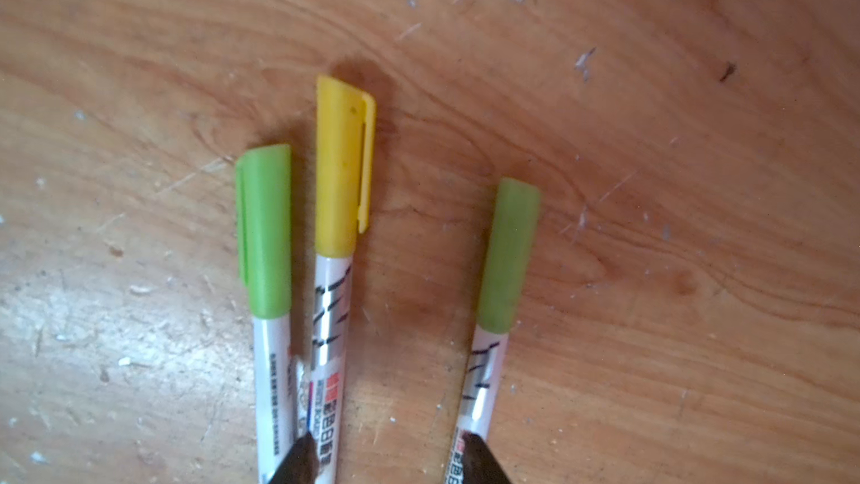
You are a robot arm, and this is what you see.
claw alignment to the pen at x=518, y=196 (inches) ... right by 1.4, then up by 2.0
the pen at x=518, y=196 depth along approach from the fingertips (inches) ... 1.3
